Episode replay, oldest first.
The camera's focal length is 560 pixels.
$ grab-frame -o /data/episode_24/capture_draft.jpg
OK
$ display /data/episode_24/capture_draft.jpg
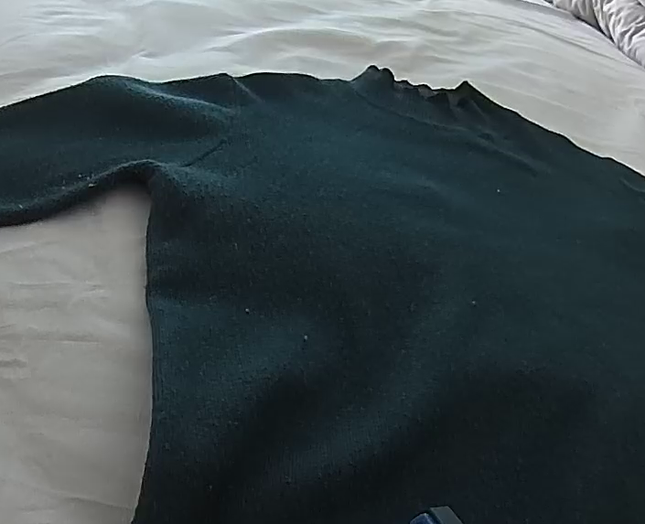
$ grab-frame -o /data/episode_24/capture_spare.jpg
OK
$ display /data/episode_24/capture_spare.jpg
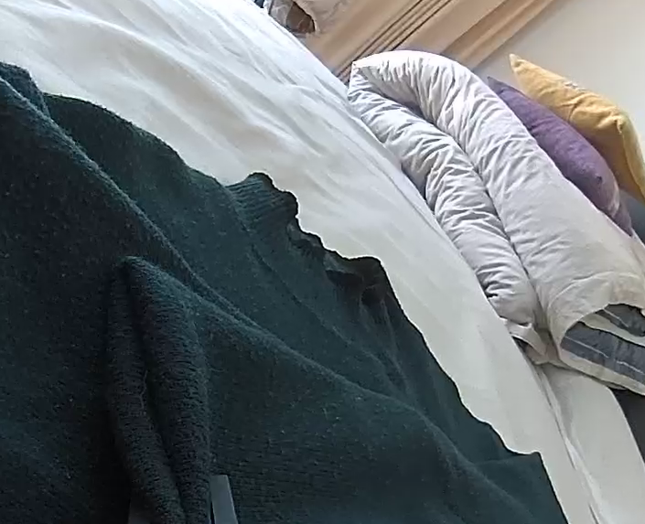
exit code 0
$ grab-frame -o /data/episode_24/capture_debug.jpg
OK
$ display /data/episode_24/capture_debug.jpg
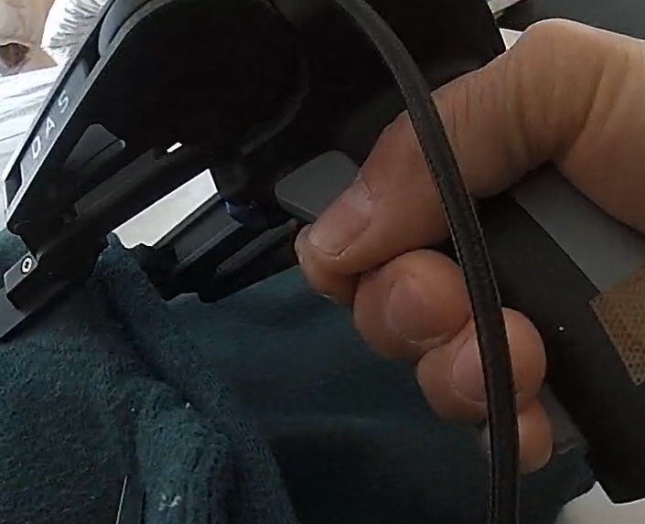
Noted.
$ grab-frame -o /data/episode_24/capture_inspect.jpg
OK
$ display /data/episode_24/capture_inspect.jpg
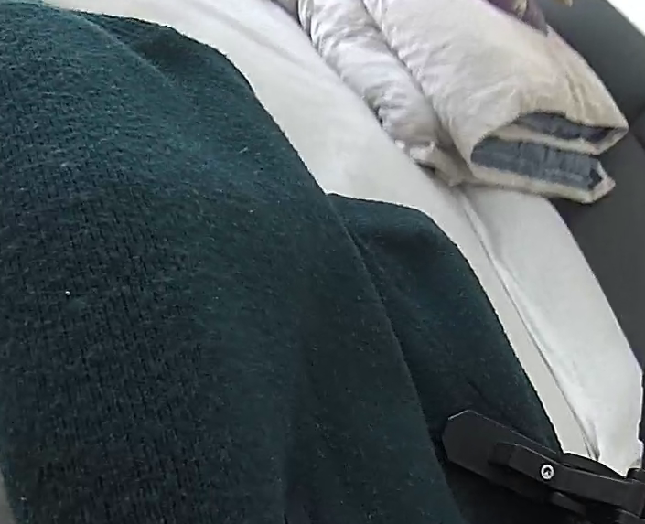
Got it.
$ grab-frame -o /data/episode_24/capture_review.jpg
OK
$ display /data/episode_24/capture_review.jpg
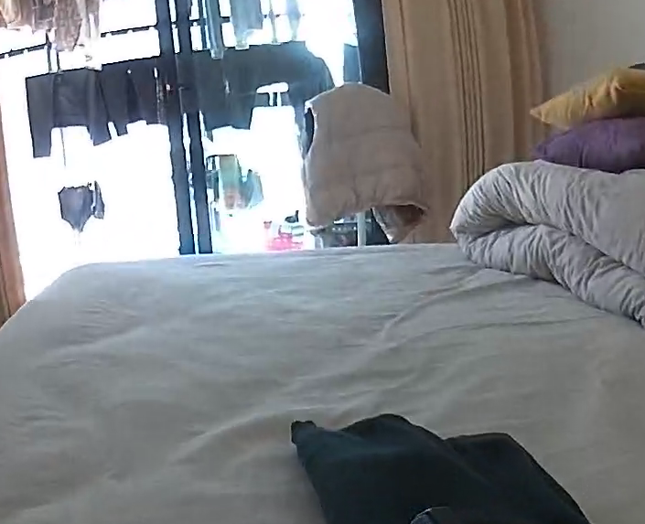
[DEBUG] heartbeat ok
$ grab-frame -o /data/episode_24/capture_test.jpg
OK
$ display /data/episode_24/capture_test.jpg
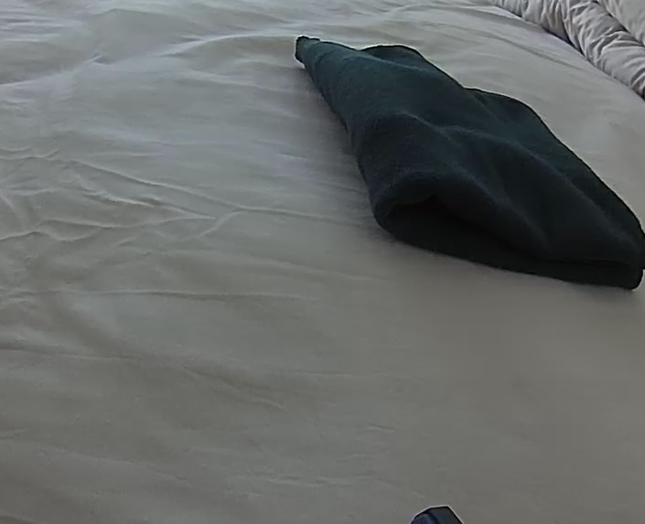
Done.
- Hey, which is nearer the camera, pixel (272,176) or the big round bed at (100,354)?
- The big round bed at (100,354)
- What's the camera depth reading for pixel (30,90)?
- 42.3 centimetres
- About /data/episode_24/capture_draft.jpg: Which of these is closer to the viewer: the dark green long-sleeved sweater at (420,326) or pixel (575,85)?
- The dark green long-sleeved sweater at (420,326)
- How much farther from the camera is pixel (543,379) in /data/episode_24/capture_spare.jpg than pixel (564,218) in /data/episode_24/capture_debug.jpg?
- 103.1 centimetres
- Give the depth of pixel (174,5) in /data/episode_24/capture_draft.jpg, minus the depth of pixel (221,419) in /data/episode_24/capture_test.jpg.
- 48.2 centimetres
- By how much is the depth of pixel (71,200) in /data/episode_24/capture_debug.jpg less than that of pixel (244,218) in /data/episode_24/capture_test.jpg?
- 21.4 centimetres
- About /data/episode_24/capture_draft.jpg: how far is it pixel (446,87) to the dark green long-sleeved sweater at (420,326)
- 41.4 centimetres
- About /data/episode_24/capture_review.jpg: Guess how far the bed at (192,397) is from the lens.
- 79.1 centimetres
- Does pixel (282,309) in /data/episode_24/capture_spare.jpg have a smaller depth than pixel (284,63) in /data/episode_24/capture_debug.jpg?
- No
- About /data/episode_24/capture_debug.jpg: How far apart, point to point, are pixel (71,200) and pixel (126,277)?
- 2.7 centimetres
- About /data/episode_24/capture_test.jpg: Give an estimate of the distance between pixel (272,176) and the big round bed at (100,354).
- 19.0 centimetres
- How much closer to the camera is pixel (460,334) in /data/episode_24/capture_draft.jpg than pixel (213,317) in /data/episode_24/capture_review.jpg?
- 88.2 centimetres
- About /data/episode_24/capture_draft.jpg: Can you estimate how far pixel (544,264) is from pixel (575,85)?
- 56.4 centimetres
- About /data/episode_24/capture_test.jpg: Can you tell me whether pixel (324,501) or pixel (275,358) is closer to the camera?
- Pixel (324,501)
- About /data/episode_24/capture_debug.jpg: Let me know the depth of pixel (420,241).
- 11.3 centimetres
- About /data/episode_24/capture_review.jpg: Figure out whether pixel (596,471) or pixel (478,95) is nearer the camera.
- Pixel (596,471)
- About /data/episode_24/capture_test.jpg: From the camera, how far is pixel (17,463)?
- 18.6 centimetres
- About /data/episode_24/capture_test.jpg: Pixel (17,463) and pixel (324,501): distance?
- 12.4 centimetres
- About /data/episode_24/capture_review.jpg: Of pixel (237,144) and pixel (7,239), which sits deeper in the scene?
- Pixel (237,144)
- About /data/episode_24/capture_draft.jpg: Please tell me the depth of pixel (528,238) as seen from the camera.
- 38.6 centimetres
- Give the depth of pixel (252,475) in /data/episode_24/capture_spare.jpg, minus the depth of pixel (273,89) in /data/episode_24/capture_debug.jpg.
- 3.7 centimetres
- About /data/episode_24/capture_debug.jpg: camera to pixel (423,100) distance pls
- 9.3 centimetres
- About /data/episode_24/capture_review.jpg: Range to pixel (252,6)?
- 307.4 centimetres
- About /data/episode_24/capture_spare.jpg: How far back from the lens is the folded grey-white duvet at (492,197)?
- 124.1 centimetres
